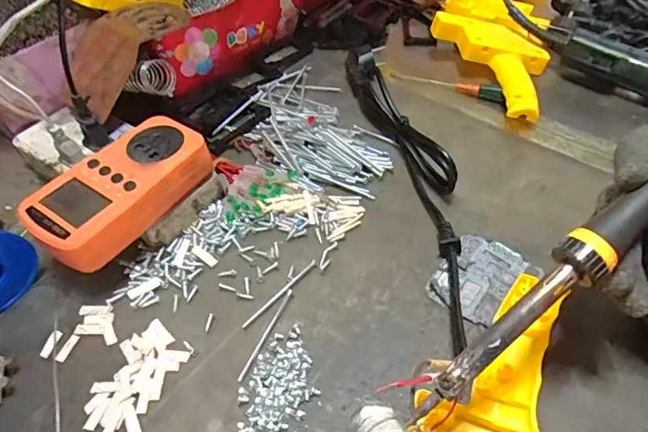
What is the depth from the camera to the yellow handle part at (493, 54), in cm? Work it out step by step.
Opposite edges: (436, 12), (537, 121)
Actual size across the line of sight ≈ 16.1 cm
Size in the image = √((537 - 436)² + (121 - 12)²) = 149 px
Focal length ≈ 450 px
Distance from the camera = focal length × actual size / size in the image = 450 × 16.1 / 149 = 48.6 cm
